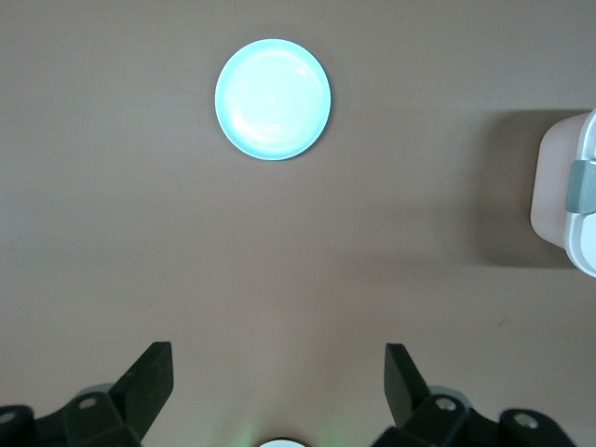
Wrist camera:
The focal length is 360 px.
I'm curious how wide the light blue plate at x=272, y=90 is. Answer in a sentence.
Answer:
The light blue plate at x=272, y=90 measures 7.2 inches across.
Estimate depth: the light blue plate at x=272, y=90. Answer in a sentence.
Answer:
From the viewpoint of this photo, the light blue plate at x=272, y=90 is 22.8 inches away.
